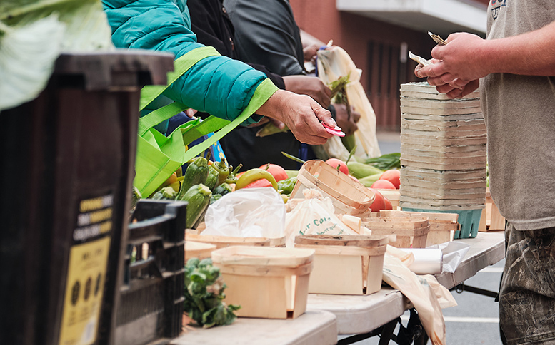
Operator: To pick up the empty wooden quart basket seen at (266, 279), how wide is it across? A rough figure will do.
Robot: Edge to edge, the empty wooden quart basket seen at (266, 279) spans 15 centimeters.
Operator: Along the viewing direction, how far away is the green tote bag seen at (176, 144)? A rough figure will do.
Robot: The camera is separated from the green tote bag seen at (176, 144) by 193 centimeters.
